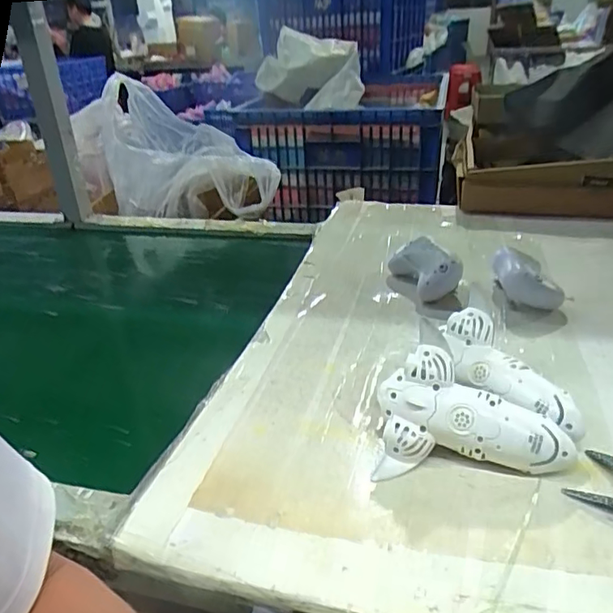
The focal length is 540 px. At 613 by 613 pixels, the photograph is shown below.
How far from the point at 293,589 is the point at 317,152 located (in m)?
1.466

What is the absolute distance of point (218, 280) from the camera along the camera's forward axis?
898mm

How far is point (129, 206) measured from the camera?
1.218 meters

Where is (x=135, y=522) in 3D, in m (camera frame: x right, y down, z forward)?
(-0.131, 0.165, 0.414)

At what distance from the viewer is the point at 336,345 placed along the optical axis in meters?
0.640

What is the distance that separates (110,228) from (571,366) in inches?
35.22

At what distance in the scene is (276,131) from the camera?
1.727m

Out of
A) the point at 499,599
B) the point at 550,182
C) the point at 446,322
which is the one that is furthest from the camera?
the point at 550,182

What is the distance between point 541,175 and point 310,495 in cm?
71.0

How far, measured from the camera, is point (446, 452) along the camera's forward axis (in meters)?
0.463

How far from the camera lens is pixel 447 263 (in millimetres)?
718

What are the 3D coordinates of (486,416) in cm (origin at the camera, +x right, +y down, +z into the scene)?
(14.3, 8.7, 43.1)

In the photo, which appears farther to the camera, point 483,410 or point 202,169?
point 202,169

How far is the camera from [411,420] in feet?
1.458

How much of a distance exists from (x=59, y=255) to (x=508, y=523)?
892mm

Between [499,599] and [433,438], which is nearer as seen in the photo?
[499,599]

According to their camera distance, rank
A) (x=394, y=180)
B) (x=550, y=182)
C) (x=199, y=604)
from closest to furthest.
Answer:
(x=199, y=604) → (x=550, y=182) → (x=394, y=180)

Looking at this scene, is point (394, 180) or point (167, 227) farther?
point (394, 180)

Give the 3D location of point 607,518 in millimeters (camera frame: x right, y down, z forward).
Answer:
(223, 157, 402)

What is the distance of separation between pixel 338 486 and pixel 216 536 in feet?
0.339

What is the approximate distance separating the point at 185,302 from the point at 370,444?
1.359 ft

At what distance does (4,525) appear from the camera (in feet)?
0.957

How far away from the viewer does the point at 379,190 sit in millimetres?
1681
